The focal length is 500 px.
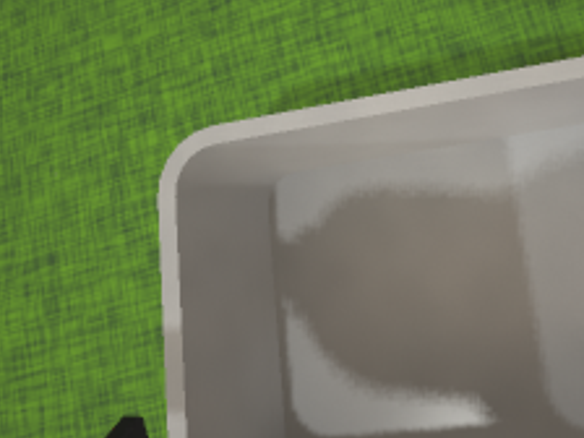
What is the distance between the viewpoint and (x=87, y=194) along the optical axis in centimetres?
19.6

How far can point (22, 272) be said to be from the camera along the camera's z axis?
0.205m

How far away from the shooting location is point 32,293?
0.202 m

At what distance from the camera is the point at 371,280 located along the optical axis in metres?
0.148

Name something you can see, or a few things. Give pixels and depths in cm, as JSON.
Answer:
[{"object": "tray", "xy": [564, 345], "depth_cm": 12.3}]

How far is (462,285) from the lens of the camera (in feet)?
0.447

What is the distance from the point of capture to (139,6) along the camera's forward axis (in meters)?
0.194
